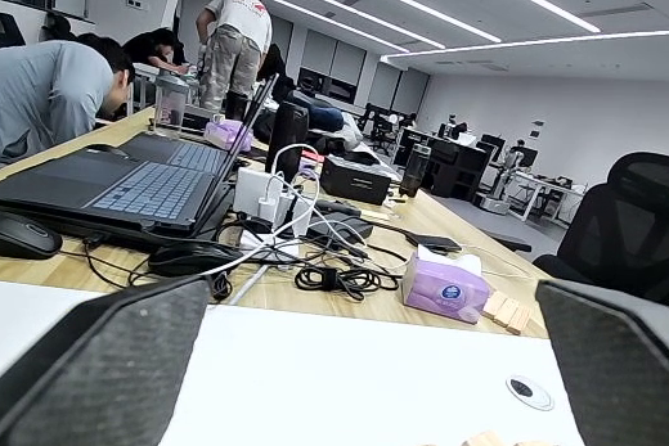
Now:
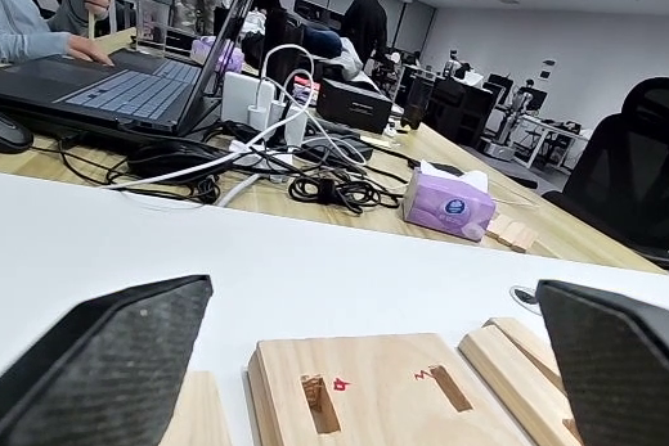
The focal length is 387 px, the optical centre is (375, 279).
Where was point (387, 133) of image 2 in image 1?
[386, 204]
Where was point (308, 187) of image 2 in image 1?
[312, 275]
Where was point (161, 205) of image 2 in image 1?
hidden
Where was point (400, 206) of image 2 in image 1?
[400, 287]
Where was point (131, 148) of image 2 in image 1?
[152, 247]
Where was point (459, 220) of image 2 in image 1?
[456, 304]
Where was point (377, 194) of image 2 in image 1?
[377, 278]
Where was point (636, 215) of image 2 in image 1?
[628, 279]
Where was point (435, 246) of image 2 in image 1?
[433, 334]
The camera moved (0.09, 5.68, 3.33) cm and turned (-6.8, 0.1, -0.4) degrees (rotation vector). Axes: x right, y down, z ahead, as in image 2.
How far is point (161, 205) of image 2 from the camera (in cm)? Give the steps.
Same point in image 1: hidden, so can't triangulate
Depth ~ 40.0 cm
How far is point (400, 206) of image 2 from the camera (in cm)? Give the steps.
Same point in image 1: (400, 287)
Lens distortion: small
Without the rotation = (400, 287) rotated by (6.8, -0.1, 0.4) degrees = (400, 241)
Disparity in y = 241 - 206 = 35 px
Pixels from centre = 241 - 279 = -38 px
Depth = (focal length * move down - pixels from centre * move ahead) / disparity = (387 * 5.68 - (-38) * 3.33) / 35 = (2198.16 - (-126.54)) / 35 = 2324.7 / 35 = 66.4 cm
